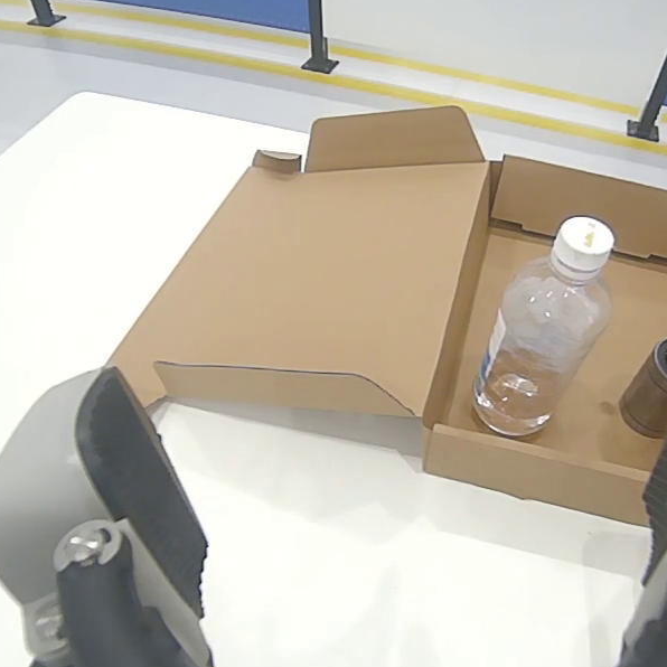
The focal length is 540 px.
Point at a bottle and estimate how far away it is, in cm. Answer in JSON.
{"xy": [553, 317], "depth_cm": 31.7}
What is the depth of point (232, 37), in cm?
244.7
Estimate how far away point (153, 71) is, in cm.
229.4
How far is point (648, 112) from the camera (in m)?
2.151
